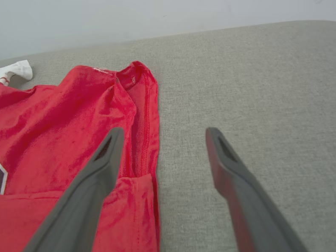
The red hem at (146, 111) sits 9 inches from the camera.
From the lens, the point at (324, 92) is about 9 inches away.
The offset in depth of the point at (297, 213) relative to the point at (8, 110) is -4 inches.
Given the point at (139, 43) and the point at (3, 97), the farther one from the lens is the point at (139, 43).
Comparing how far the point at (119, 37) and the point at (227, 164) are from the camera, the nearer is the point at (227, 164).
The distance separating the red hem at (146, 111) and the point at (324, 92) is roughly 8 inches.
